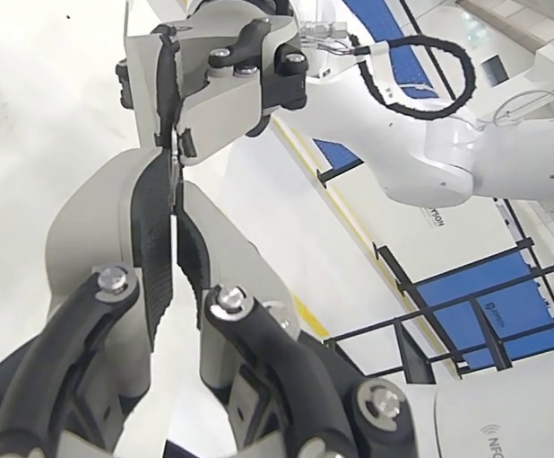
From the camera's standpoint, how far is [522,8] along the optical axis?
18.948ft

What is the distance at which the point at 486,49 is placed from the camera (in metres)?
5.870

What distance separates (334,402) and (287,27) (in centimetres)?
17.6

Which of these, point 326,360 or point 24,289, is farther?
point 24,289

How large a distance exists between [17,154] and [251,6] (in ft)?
0.623

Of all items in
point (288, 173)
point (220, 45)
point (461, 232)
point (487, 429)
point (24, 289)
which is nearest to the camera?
point (220, 45)

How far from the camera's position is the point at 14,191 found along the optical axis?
260 millimetres

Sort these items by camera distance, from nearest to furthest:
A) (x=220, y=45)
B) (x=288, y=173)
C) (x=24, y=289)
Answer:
(x=220, y=45) < (x=24, y=289) < (x=288, y=173)

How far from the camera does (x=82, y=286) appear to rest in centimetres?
8.1

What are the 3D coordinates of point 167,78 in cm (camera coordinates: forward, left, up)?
(13.8, 3.6, 5.1)

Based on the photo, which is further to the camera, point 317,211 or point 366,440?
point 317,211

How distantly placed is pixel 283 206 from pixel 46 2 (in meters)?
2.961

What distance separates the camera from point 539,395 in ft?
1.205

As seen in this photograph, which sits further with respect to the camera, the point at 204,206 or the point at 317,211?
the point at 317,211

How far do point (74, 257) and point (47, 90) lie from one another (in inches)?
11.91

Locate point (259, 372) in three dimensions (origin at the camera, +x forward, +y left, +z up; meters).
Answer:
(0.084, 0.003, -0.027)

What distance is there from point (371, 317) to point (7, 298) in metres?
3.891

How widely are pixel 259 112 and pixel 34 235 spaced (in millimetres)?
186

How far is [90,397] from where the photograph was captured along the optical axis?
0.255ft

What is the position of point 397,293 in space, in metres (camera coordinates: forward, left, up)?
(4.475, -1.130, -0.604)

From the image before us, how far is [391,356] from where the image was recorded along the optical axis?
11.341 feet

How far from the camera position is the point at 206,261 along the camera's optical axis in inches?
4.20

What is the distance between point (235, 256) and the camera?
109mm
